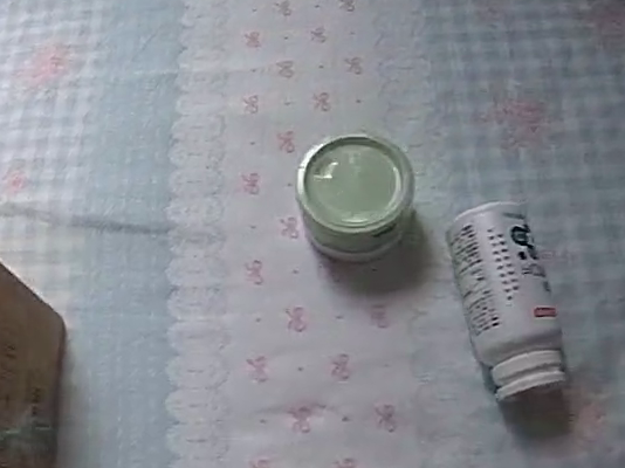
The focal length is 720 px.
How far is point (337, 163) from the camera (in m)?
0.419
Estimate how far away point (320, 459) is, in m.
0.394
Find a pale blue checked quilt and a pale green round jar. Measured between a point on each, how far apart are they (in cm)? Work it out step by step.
Pale blue checked quilt: pixel (217, 7), depth ~ 51.9 cm
Pale green round jar: pixel (357, 194), depth ~ 41.1 cm
Offset in the image plane ~ 19.1 cm
Depth offset = 51.9 - 41.1 = 10.8 cm
Total distance = sqrt(offset in the image plane**2 + depth offset**2) = sqrt(19.1**2 + 10.8**2) = 21.9 cm
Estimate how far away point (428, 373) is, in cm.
40.7
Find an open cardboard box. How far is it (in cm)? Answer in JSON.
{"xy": [12, 346], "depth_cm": 35.6}
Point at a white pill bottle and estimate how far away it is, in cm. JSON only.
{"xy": [503, 294], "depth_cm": 37.5}
